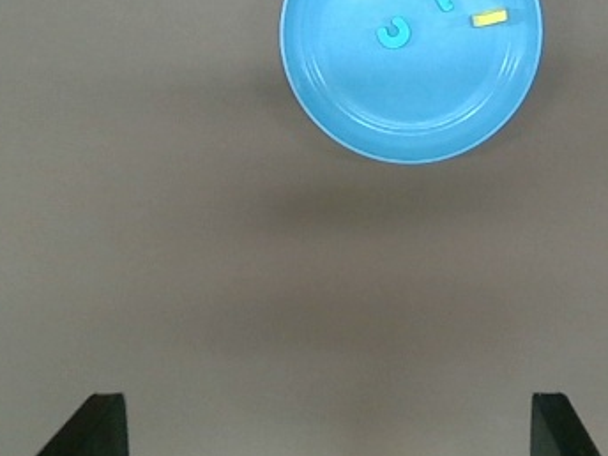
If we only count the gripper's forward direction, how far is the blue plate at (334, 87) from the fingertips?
39.2cm
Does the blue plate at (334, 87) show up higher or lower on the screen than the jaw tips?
higher
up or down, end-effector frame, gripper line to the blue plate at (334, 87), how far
up: 7.7cm
